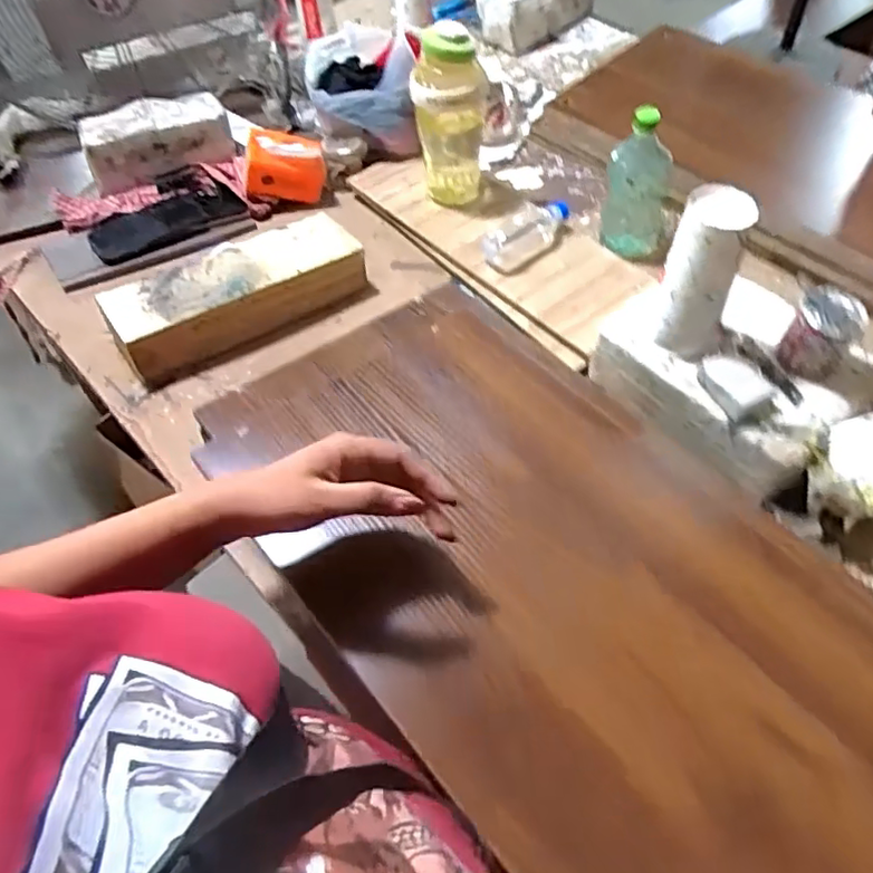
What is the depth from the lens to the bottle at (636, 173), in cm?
94.2
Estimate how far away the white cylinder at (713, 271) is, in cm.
74.8
